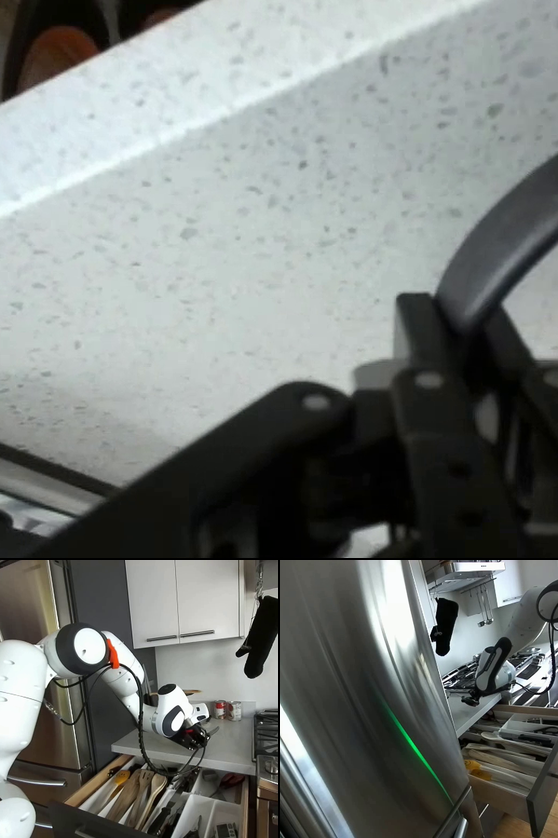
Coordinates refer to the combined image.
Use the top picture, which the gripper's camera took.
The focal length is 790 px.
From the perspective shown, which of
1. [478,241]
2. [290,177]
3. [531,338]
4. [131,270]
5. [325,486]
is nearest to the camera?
[325,486]

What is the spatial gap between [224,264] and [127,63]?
5.6cm

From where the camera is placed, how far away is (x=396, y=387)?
12.6 centimetres

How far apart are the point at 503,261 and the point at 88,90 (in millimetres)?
107

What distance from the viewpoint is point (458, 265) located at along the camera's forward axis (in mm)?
154

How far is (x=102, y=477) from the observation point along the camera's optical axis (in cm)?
33.4

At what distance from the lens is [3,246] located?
19.5cm

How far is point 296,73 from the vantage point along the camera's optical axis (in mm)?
157

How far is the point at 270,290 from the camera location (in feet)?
0.720

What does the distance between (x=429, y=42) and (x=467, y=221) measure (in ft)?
0.201

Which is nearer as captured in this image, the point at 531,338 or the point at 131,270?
the point at 131,270

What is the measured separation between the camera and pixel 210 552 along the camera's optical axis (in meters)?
0.097

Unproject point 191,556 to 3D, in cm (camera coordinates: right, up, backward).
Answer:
(-1.0, -3.2, -9.2)

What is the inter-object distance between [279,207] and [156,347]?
7.5 cm

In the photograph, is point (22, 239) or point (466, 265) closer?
point (466, 265)

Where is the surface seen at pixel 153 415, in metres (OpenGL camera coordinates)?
(-0.044, -0.048, -0.283)

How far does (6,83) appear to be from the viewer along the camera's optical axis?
0.277 meters
